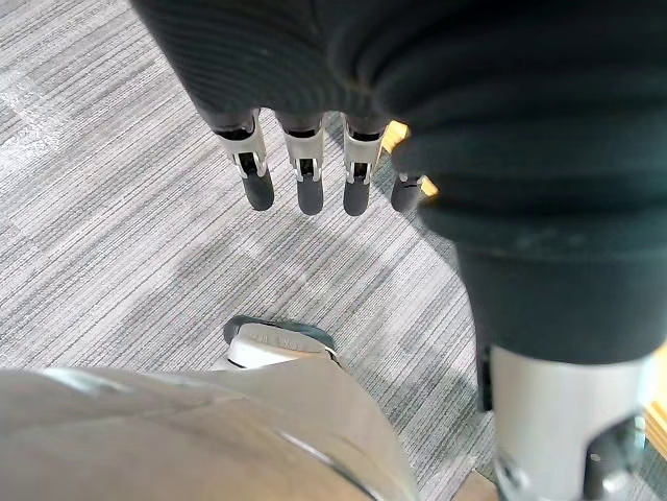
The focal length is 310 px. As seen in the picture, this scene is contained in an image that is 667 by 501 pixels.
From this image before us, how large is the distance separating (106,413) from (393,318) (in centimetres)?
45.9

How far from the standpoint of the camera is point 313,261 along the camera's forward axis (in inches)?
20.45

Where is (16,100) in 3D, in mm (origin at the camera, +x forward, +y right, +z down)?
(482, -513, -250)

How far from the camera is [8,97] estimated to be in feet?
1.57

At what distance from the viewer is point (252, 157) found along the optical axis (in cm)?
14.4

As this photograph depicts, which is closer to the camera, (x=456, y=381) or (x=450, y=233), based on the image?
(x=450, y=233)

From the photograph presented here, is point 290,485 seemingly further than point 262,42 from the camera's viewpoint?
Yes

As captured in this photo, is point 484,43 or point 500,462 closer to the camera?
point 484,43

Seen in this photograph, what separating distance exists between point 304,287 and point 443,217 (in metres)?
0.46

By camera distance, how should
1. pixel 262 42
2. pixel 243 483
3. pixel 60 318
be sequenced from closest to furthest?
pixel 262 42, pixel 243 483, pixel 60 318

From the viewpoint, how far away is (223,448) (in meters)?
0.11

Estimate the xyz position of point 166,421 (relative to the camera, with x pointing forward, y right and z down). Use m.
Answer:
(0.110, -0.062, 0.057)

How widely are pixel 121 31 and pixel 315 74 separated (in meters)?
0.67

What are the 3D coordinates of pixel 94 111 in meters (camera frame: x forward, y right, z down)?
(0.496, -0.393, -0.236)

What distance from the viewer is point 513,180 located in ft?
0.16

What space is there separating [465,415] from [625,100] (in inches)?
23.56

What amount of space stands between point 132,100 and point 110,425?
0.57 metres

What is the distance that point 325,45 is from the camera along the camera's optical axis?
0.202 feet

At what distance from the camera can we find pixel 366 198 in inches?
7.23

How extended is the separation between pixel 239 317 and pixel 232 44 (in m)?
0.46

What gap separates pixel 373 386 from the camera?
1.667 ft

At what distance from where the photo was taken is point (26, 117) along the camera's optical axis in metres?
0.48

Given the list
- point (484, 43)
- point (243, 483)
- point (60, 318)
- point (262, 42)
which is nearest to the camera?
point (484, 43)
